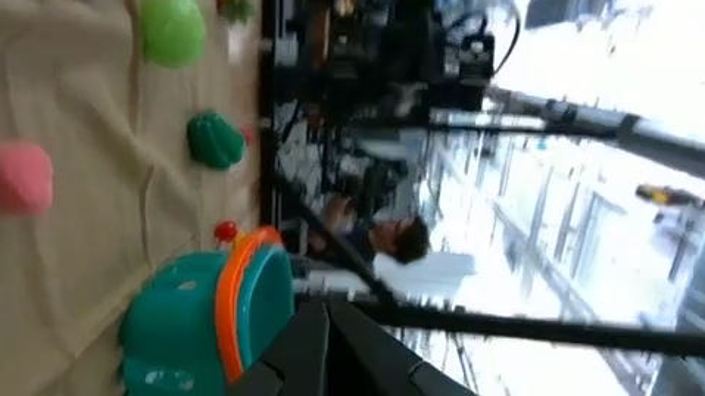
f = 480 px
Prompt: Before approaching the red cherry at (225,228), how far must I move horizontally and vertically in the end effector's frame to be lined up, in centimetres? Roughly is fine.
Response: left: 8cm, down: 11cm

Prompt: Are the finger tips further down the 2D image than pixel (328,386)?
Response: no

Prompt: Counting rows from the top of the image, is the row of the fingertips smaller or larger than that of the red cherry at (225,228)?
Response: larger

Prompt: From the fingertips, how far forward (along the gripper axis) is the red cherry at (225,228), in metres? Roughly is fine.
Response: 0.41m

